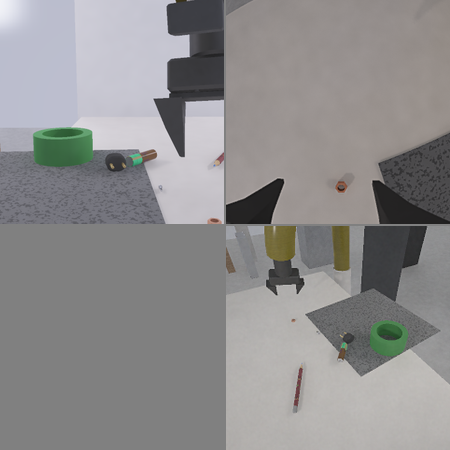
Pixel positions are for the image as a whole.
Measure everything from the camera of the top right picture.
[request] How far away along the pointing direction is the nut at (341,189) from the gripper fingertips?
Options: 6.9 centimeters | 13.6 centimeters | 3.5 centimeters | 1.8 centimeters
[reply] 6.9 centimeters
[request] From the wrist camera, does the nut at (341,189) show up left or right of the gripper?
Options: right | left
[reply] right
